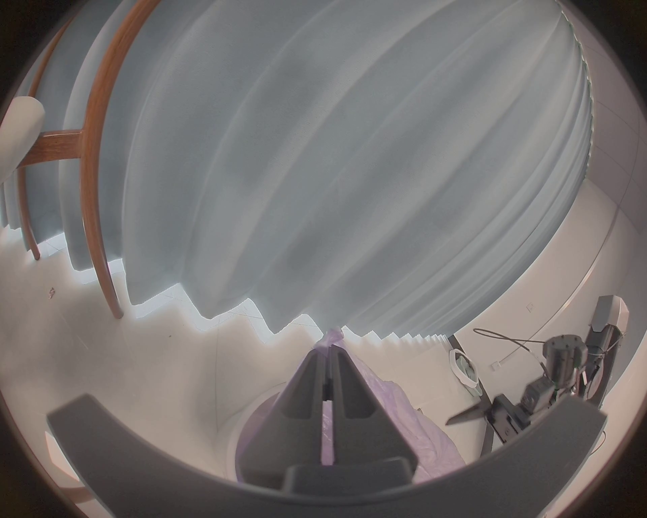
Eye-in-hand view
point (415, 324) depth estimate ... 983 millimeters
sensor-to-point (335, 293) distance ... 671 millimeters
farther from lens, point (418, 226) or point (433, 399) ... point (433, 399)
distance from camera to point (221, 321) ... 442 millimeters
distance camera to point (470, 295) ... 883 millimeters
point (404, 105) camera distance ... 255 millimeters
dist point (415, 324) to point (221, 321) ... 1049 millimeters
